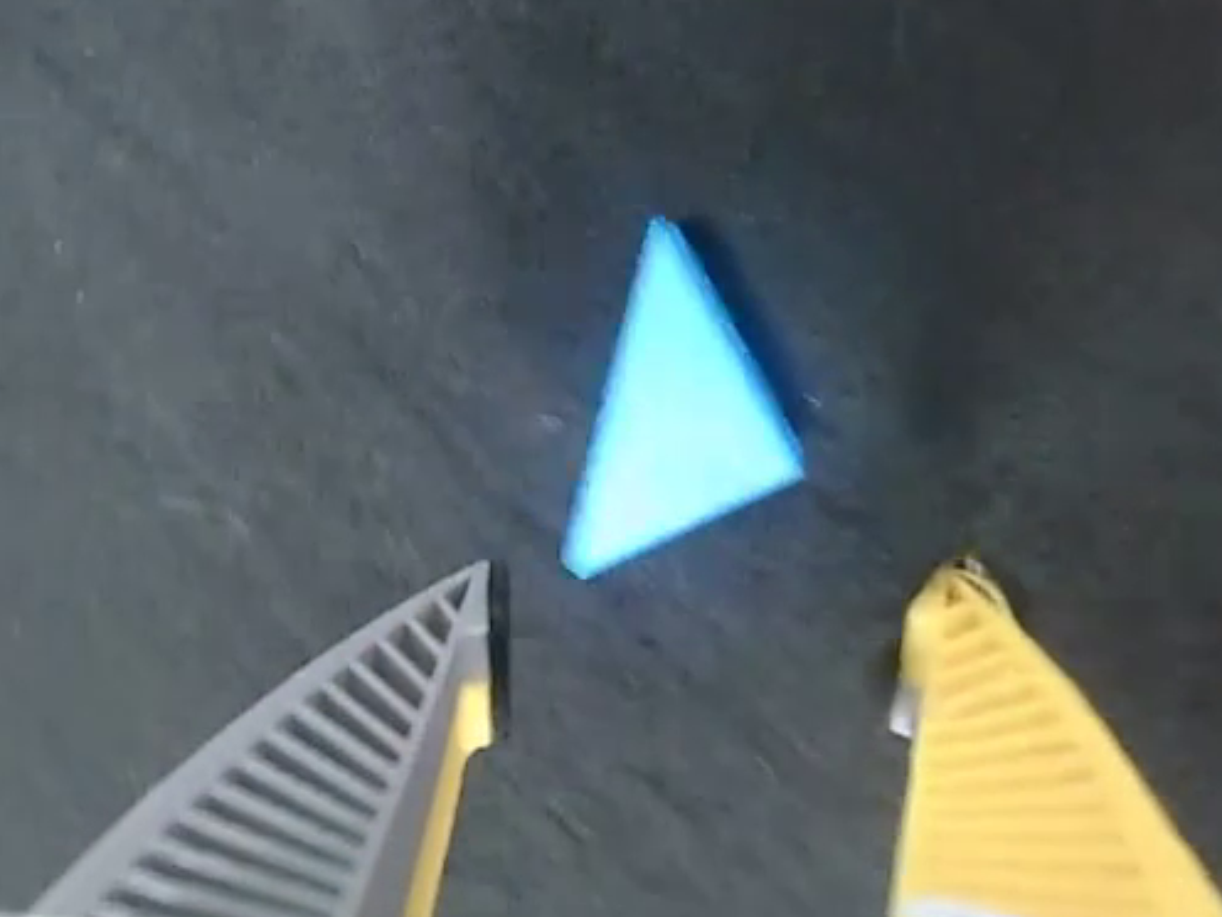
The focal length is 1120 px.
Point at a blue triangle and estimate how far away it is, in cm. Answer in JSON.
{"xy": [693, 440], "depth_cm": 14.2}
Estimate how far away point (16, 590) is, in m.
0.189
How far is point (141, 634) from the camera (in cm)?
18.5
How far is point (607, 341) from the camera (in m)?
0.150
